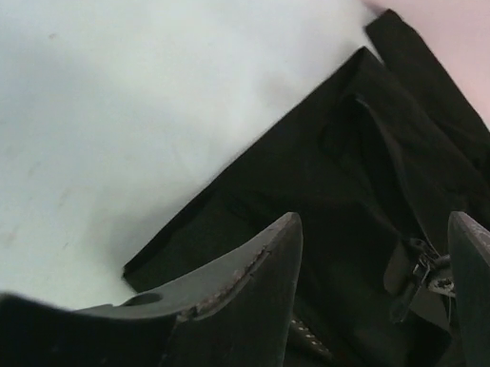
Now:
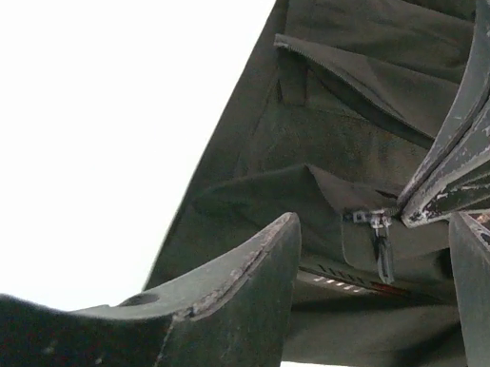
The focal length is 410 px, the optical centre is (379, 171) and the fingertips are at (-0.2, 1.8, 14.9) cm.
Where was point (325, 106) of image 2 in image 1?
[353, 168]
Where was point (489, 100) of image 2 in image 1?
out of view
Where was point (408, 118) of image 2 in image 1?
[415, 214]
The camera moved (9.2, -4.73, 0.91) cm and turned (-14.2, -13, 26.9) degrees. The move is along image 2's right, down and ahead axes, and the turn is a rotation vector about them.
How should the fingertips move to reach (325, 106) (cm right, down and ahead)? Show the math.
Same point in image 1: (353, 168)
Lens distortion: small
Without the rotation = (353, 168) rotated by (14.2, 13, -26.9) degrees = (421, 58)
Shift in x = 421 - 325 = 96 px
Pixels from centre = 421 - 379 = 42 px
Depth = (focal length * move right - pixels from centre * move ahead) / shift = (410 * 9.2 - 42 * 0.91) / 96 = (3772 - 38.22) / 96 = 3733.78 / 96 = 38.9 cm
Right of the camera = (x - centre x) * depth / focal length = (325 - 379) * 38.9 / 410 = -5.1 cm
Down from the camera = (y - centre y) * depth / focal length = (106 - 171) * 38.9 / 410 = -6.2 cm
Offset = (right, down, depth) - fingertips = (-5.1, -6.2, 38.9) - (-0.2, 1.8, 14.9) = (-4.9, -8.0, 24.0) cm
Between the fingers? no
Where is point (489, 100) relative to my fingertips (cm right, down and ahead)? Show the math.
Same point in image 1: out of view, so can't triangulate
Depth ~ 15.7 cm
Right of the camera = (x - centre x) * depth / focal length = (489 - 379) * 15.7 / 410 = 4.2 cm
Down from the camera = (y - centre y) * depth / focal length = (100 - 171) * 15.7 / 410 = -2.7 cm
Offset = (right, down, depth) - fingertips = (4.2, -2.7, 15.7) - (-0.2, 1.8, 14.9) = (4.4, -4.5, 0.8) cm
Between the fingers? no
